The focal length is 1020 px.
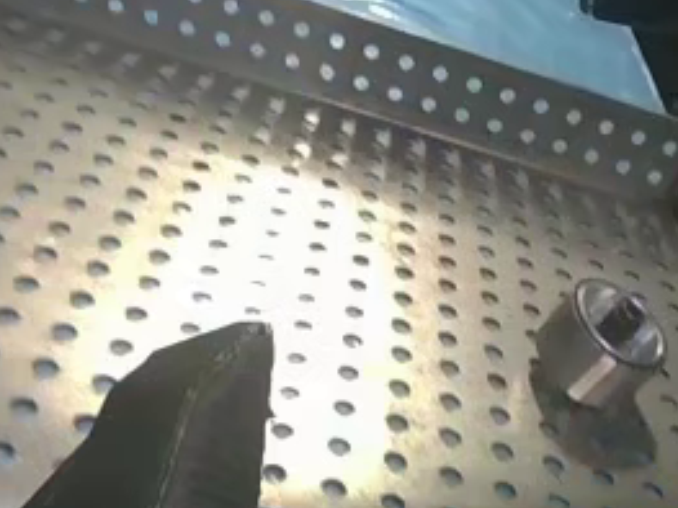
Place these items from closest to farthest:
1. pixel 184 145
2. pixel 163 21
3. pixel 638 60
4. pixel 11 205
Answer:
pixel 11 205 < pixel 184 145 < pixel 163 21 < pixel 638 60

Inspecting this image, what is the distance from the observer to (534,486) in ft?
0.834

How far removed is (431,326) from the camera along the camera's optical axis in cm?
30.3

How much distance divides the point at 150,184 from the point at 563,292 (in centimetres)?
14.1

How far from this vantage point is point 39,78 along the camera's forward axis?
1.181ft

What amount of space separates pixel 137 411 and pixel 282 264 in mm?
224

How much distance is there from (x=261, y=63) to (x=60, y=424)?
0.216 metres

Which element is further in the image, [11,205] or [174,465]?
[11,205]

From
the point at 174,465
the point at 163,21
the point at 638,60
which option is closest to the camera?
the point at 174,465

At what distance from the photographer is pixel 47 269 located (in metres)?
0.276

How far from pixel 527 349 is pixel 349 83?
6.08 inches

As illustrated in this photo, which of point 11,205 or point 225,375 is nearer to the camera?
point 225,375

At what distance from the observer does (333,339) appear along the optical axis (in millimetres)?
286

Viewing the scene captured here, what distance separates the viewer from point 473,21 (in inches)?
21.63

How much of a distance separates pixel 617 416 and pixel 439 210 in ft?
0.352

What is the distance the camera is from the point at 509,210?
1.244 ft

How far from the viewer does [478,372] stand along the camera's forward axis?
0.290 meters

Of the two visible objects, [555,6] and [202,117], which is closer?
[202,117]

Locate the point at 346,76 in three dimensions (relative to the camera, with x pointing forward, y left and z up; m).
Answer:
(0.412, -0.004, 0.072)

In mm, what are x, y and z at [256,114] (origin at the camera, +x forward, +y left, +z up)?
(388, 30, 53)

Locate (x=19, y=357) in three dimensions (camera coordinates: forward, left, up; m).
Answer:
(0.245, 0.076, -0.025)

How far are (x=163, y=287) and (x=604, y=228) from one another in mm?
187

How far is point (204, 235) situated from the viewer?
31.1 centimetres
